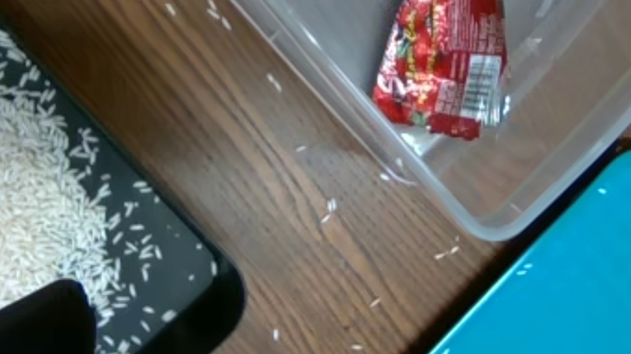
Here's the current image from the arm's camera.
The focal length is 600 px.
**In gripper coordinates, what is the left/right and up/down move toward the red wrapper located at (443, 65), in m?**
The gripper should go 0.033 m to the right and 0.049 m down.

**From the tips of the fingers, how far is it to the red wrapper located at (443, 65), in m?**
Estimated at 0.228 m.

